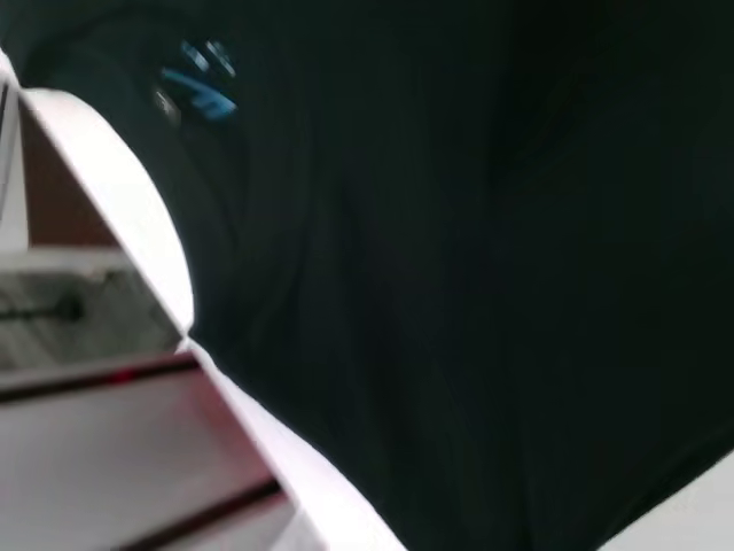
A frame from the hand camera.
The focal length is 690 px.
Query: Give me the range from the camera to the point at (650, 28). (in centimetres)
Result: 20.9
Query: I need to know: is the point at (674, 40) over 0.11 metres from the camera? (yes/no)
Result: yes
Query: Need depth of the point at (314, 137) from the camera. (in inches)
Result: 10.4
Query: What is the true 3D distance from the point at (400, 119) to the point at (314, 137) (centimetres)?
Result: 3.6
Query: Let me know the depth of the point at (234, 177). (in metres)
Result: 0.282
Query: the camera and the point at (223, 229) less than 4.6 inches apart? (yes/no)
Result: no
